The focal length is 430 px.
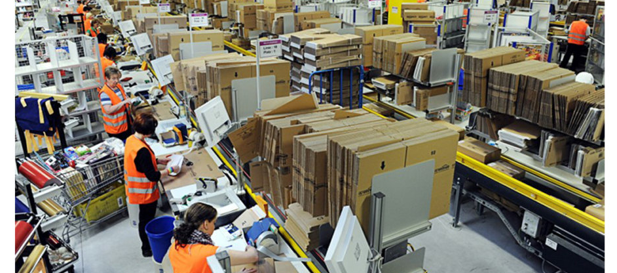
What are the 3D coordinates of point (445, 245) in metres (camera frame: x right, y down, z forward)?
(1.63, 1.30, 5.15)

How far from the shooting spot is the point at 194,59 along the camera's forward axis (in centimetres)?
616

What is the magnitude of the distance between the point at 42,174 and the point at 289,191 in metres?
2.16

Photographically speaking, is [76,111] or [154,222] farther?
[76,111]

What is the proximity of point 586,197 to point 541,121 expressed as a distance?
0.93 meters

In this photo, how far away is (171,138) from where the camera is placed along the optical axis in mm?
5911

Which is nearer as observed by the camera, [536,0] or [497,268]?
[497,268]

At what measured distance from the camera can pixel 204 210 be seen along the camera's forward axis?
298cm

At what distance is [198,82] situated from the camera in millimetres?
5272

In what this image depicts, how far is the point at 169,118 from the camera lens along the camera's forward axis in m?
6.88

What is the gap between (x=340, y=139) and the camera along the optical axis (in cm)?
251

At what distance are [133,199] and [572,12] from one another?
15.1m

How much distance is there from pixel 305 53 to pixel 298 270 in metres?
4.65

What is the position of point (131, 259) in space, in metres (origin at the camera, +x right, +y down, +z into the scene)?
(-2.00, 1.39, 4.83)

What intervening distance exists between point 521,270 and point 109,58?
8.35m

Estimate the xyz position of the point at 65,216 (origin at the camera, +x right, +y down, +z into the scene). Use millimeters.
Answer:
(-2219, 732, 3873)

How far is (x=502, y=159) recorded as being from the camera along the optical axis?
5382 mm

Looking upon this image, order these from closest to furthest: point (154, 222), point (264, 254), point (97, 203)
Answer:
1. point (264, 254)
2. point (154, 222)
3. point (97, 203)

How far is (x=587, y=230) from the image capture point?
4.05 meters

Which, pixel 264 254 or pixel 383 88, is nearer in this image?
pixel 264 254

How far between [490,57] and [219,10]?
1069cm

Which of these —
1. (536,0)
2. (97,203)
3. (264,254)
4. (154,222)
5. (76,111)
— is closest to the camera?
(264,254)

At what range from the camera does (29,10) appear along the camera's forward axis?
79.0 feet
